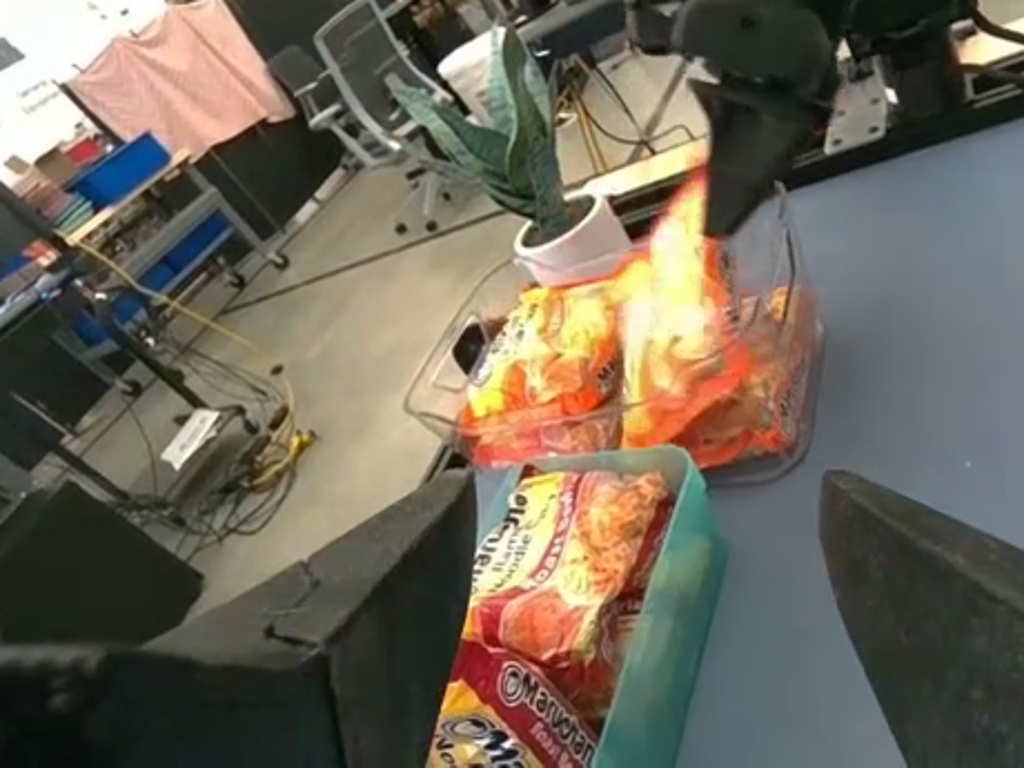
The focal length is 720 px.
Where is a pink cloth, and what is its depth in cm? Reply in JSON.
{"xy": [174, 85], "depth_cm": 497.2}
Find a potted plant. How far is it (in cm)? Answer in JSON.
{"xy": [570, 243], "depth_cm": 61.9}
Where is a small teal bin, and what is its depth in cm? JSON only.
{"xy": [660, 671], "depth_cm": 31.8}
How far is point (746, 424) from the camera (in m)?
0.400
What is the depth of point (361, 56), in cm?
348.5
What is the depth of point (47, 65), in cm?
466.3
